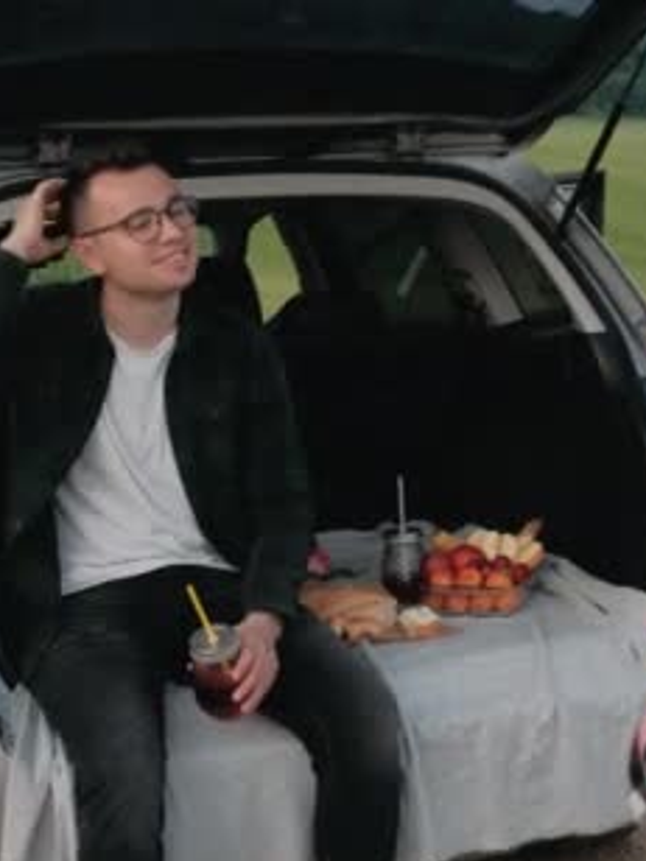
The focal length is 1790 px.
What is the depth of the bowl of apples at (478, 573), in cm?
388.1
